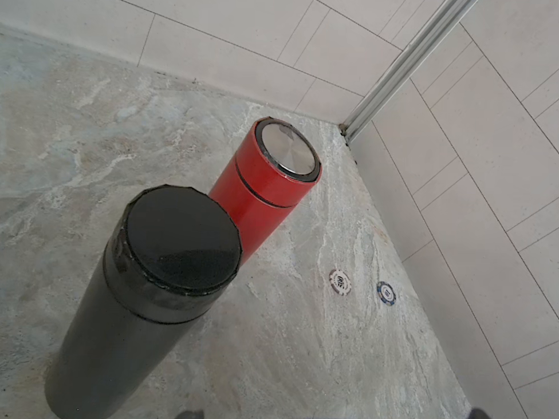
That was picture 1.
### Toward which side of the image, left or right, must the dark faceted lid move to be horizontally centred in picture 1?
right

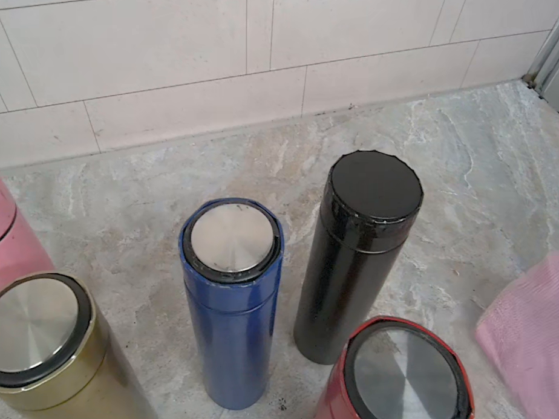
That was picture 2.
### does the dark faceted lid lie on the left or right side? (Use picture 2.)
right

